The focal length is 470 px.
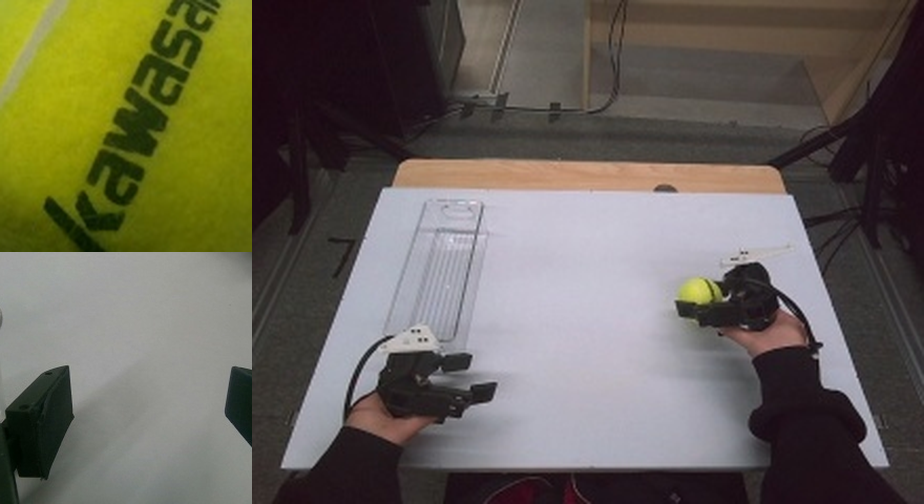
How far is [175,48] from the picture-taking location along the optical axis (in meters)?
0.069

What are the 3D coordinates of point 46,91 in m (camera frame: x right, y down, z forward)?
(-0.011, -0.005, 0.066)

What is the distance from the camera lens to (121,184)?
0.216 ft

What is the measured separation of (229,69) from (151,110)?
0.044ft

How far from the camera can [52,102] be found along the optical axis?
6.6 cm

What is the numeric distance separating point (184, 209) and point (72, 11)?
3.3 centimetres

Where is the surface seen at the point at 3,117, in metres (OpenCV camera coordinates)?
(-0.018, -0.001, 0.067)

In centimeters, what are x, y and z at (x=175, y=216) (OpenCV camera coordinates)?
(0.7, 1.2, 6.8)

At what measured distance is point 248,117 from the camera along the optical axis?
0.232 feet

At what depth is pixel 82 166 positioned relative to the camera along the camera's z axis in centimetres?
6.5

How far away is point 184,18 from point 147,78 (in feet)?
0.037

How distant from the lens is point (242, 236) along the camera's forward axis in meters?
0.071

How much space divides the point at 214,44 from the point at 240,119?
12 millimetres

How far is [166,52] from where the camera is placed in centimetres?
6.8

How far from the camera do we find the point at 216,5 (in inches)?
2.88

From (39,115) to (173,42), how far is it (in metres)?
0.022

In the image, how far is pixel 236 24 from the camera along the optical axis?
0.239 ft

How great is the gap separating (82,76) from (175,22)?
16 millimetres
